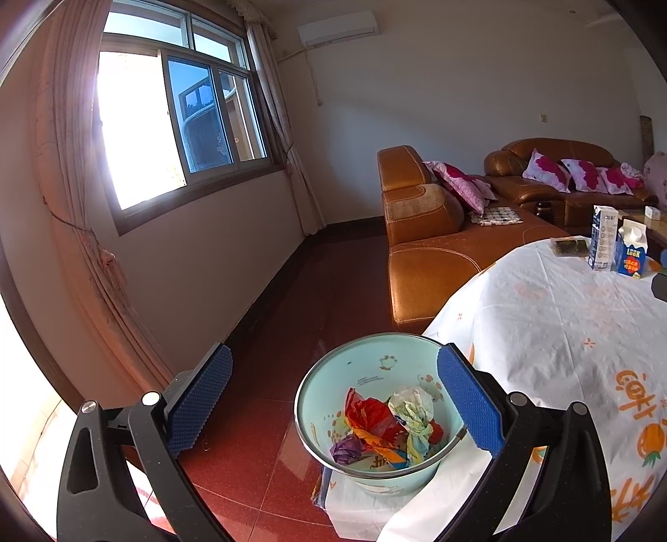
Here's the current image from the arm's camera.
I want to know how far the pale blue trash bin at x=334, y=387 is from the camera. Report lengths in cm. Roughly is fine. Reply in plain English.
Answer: The pale blue trash bin at x=334, y=387 sits 37 centimetres from the camera.
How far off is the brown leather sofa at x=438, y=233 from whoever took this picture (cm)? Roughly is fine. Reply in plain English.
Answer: In camera coordinates, the brown leather sofa at x=438, y=233 has a depth of 121 centimetres.
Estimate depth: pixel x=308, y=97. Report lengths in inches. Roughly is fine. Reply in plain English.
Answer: In camera coordinates, pixel x=308, y=97 has a depth of 88 inches.
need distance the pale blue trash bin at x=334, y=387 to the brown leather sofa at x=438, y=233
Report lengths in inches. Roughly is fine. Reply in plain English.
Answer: As the crow flies, the pale blue trash bin at x=334, y=387 to the brown leather sofa at x=438, y=233 is 42 inches.
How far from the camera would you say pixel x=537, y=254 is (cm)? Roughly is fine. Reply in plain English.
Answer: Pixel x=537, y=254 has a depth from the camera of 42 centimetres.
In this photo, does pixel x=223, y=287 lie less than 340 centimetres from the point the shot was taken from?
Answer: Yes
